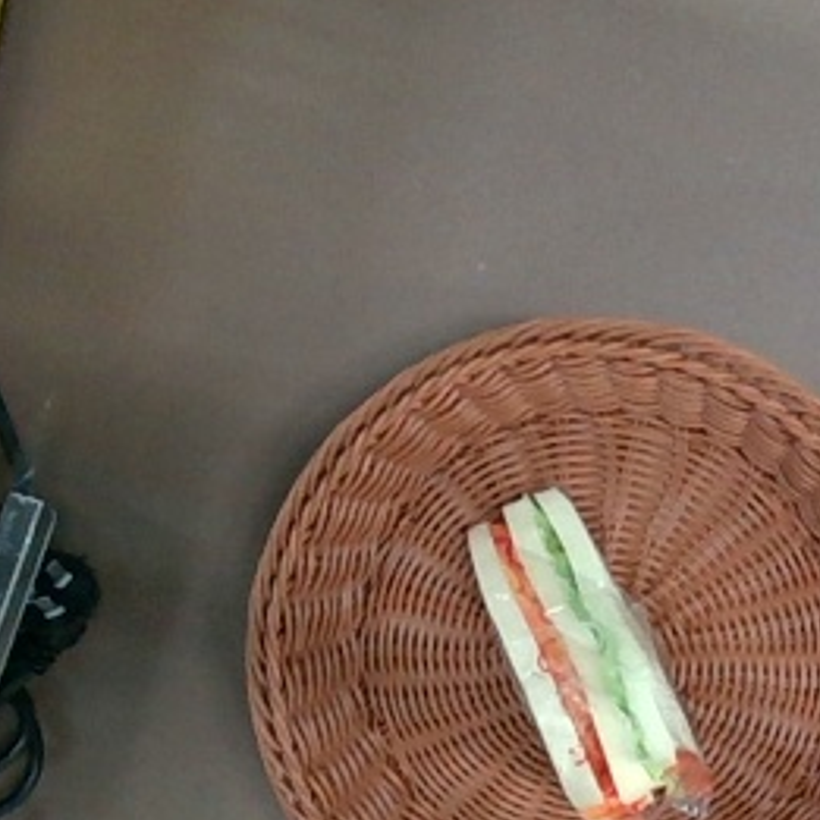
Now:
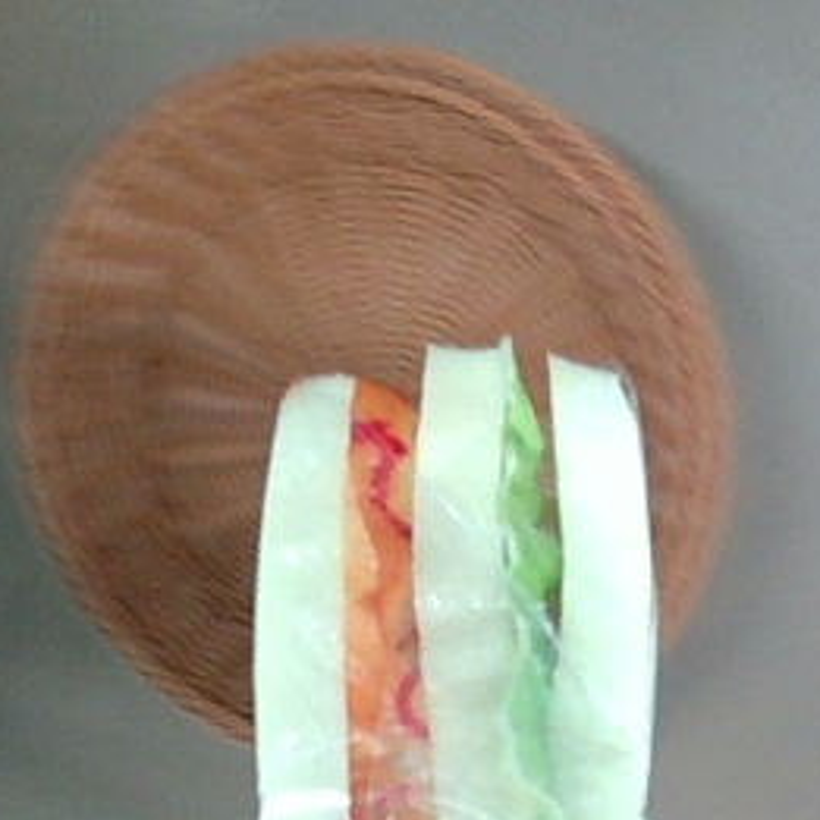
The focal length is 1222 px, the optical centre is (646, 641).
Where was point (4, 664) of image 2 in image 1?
out of view
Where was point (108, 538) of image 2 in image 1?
[319, 758]
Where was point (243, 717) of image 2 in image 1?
out of view
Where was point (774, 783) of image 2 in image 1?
out of view
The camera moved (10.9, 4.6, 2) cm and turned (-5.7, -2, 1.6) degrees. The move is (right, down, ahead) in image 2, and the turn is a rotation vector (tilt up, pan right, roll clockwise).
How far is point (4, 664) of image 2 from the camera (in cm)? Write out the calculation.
Match in image 1: out of view, so can't triangulate
Estimated depth ≈ 59.4 cm
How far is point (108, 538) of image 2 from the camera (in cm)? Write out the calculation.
Match in image 1: (319, 758)
Lens distortion: small
With the camera's turn undone = (319, 758) rotated by (5.7, 2, -1.6) degrees = (367, 644)
Shift in x = 367 - 108 = 259 px
Pixels from centre = 367 - 646 = -279 px
Depth = (focal length × move right - pixels from centre × move ahead) / shift = (1222 × 10.9 - (-279) × 2) / 259 = (13319.8 - (-558)) / 259 = 13877.8 / 259 = 53.6 cm
